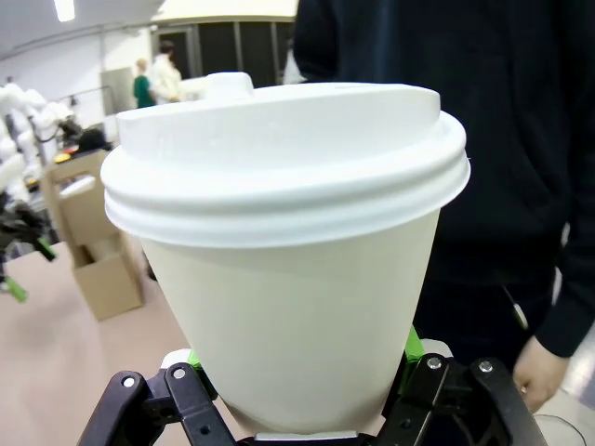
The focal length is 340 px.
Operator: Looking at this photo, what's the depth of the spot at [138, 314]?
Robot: ~46 cm
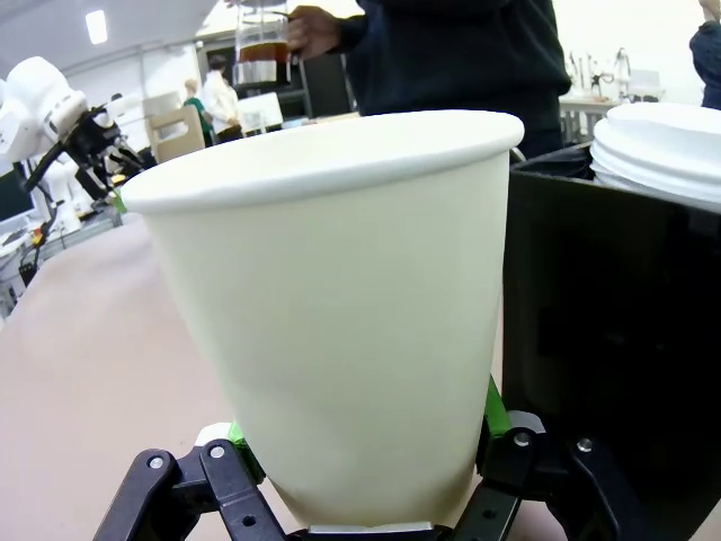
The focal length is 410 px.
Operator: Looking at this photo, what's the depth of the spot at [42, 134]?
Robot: ~50 cm
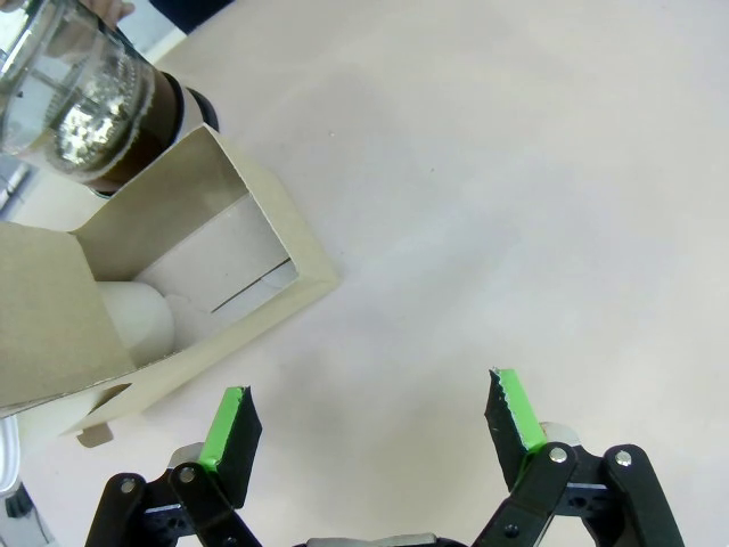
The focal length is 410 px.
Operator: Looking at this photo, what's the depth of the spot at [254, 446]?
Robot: ~13 cm
